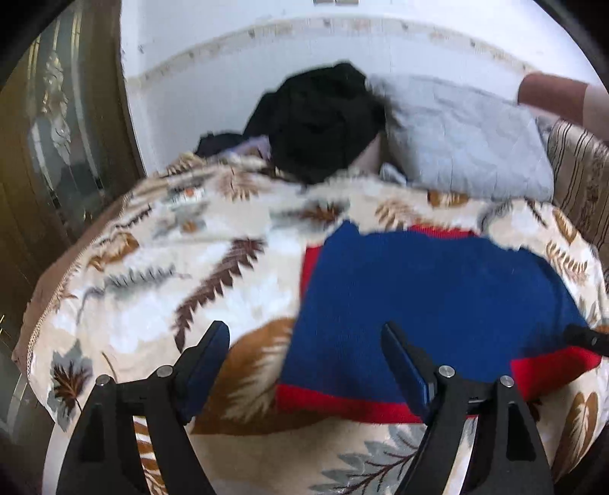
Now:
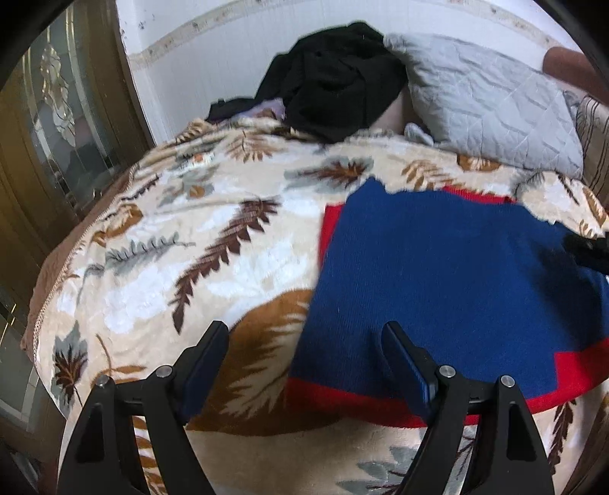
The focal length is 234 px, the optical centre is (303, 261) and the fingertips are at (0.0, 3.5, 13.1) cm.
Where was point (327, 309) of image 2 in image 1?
[309, 332]
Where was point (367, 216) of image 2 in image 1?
[343, 254]
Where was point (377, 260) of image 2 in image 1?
[349, 293]
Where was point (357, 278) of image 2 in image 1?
[332, 308]
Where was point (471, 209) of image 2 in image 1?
[437, 244]
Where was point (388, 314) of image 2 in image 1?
[363, 336]
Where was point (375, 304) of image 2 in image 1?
[352, 327]
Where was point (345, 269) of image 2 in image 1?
[322, 301]
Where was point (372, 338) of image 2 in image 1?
[350, 354]
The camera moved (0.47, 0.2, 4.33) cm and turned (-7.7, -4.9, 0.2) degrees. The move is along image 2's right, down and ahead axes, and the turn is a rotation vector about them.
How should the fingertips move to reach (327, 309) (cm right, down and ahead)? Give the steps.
In image 1: (309, 332)
Lens distortion: too large to triangulate
Estimated depth ~ 15.3 cm
Right of the camera = (x - centre x) * depth / focal length = (327 - 303) * 15.3 / 234 = 1.6 cm
Down from the camera = (y - centre y) * depth / focal length = (309 - 261) * 15.3 / 234 = 3.1 cm
Offset = (right, down, depth) - fingertips = (1.6, 3.1, 15.3) - (0.0, 3.5, 13.1) = (1.6, -0.4, 2.2) cm
Would closing now pinch that exact spot? no
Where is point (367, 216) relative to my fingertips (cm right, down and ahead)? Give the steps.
In image 1: (343, 254)
Lens distortion: small
Without the rotation = (343, 254) rotated by (7.7, 4.9, -0.2) degrees = (365, 222)
Disparity in y = 222 - 216 = 6 px, too small to triangulate
Estimated depth ~ 22.2 cm
Right of the camera ~ 6.3 cm
Down from the camera ~ -4.5 cm
Offset = (right, down, depth) - fingertips = (6.3, -4.5, 22.2) - (0.0, 3.5, 13.1) = (6.3, -8.0, 9.1) cm
Would closing now pinch that exact spot? no
